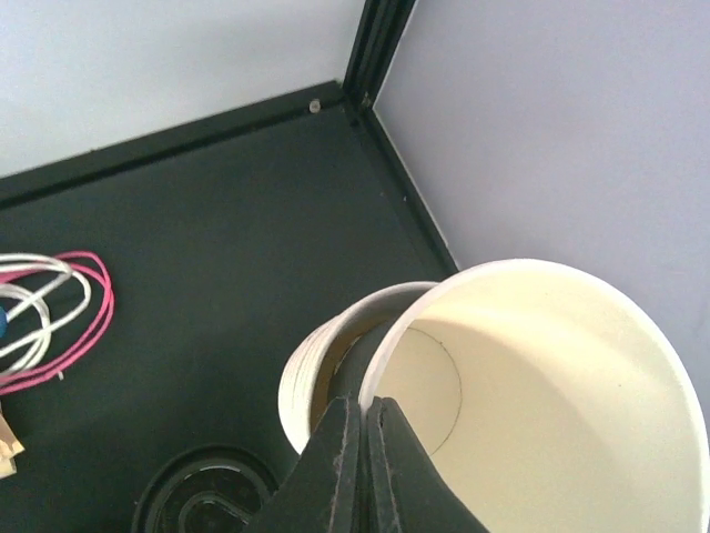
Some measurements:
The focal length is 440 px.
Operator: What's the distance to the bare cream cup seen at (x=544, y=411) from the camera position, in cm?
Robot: 14cm
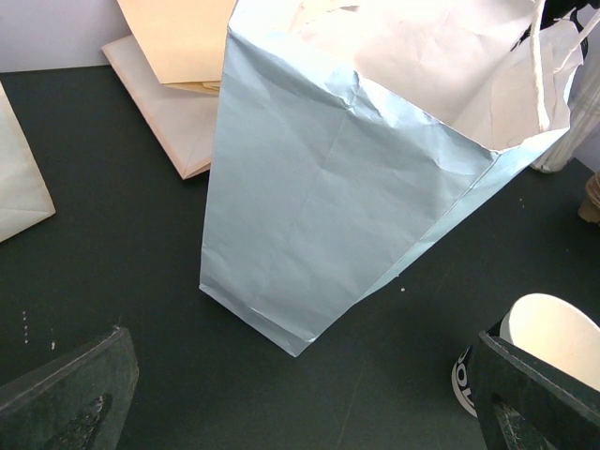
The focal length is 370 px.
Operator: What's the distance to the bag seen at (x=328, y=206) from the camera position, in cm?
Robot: 18cm
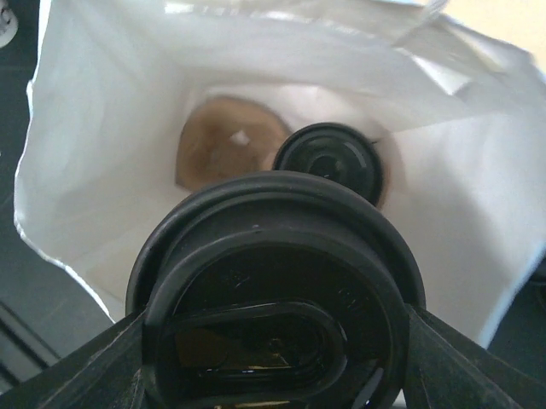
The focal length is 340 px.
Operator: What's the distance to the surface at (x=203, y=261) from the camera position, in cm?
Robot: 8cm
